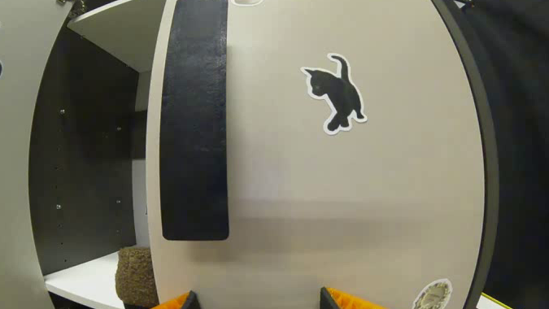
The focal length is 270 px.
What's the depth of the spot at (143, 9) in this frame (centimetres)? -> Roughly 31.9 centimetres from the viewpoint.
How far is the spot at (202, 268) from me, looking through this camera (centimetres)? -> The spot at (202, 268) sits about 13.9 centimetres away.
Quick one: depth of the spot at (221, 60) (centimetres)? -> Somewhere near 11.8 centimetres.
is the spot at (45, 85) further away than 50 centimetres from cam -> No.
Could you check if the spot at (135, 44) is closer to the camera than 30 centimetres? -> No.
